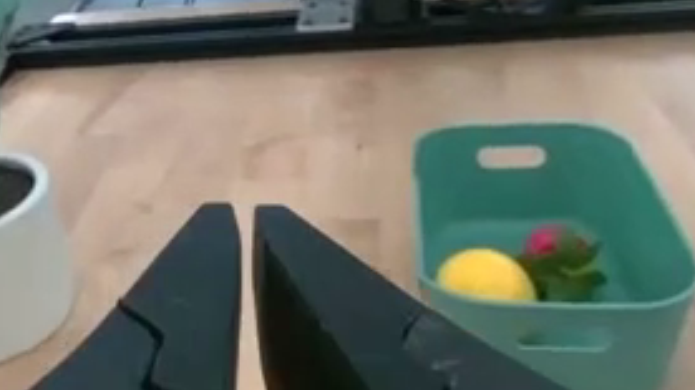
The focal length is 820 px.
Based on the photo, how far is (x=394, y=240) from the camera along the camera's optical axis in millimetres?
471

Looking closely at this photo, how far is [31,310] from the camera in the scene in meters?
0.387

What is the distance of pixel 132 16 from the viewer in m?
0.827

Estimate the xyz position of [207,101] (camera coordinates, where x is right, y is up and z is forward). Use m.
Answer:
(-0.114, 0.075, 0.653)

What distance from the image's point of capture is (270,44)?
2.418ft

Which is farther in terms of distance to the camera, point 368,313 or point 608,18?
point 608,18

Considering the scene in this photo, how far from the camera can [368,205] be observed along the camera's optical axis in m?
0.504

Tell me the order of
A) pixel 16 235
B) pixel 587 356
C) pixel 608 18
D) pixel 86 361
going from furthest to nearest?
pixel 608 18 > pixel 16 235 > pixel 587 356 > pixel 86 361

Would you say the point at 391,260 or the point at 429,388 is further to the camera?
the point at 391,260

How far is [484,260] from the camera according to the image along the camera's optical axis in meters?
0.384

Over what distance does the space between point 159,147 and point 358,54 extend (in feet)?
0.712

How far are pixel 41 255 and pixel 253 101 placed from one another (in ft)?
0.954

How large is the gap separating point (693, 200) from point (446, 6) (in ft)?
1.081

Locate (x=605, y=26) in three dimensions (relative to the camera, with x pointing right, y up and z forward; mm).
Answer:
(210, 143, 726)

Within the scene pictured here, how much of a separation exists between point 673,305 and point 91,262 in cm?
29.2

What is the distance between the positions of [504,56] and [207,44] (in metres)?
0.258

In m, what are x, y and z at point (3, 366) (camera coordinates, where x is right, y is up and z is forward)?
(-0.167, -0.085, 0.382)

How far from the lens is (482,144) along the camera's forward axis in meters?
0.454

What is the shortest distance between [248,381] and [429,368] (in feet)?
1.041

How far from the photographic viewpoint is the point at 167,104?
65.3 cm

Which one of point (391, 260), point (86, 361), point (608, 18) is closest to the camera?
point (86, 361)

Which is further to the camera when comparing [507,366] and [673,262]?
[673,262]

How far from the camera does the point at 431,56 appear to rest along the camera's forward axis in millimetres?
706
